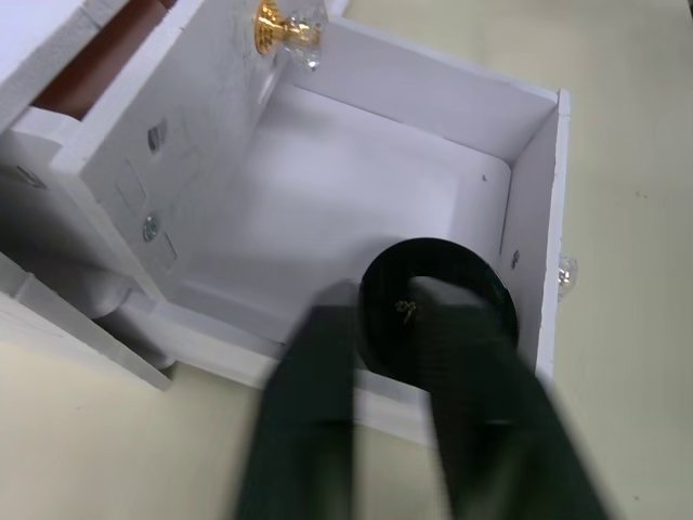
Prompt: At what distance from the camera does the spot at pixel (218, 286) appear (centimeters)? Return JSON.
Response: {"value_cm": 16.2}

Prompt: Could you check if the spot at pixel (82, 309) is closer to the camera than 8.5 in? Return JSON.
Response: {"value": true}

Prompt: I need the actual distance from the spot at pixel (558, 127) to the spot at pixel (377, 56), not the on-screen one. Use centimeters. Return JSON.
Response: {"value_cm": 8.1}

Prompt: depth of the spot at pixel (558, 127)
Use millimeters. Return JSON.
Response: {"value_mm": 172}

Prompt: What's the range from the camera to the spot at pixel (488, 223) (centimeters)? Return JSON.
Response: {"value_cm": 19.3}

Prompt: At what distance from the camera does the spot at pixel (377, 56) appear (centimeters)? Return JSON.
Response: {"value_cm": 18.1}

